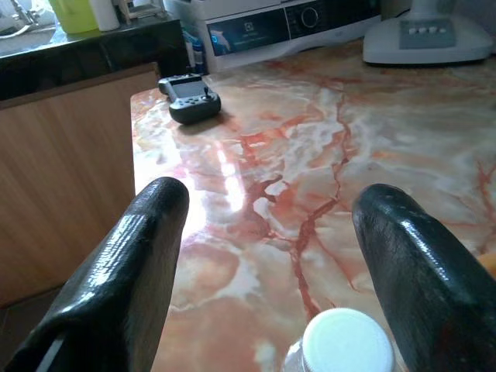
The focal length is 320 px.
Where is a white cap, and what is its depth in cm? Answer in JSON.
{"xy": [343, 340], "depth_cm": 10.3}
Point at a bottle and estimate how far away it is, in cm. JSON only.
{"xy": [107, 21], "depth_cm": 88.1}
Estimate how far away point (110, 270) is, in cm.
6.0
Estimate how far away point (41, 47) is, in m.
0.834
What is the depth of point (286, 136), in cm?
49.1
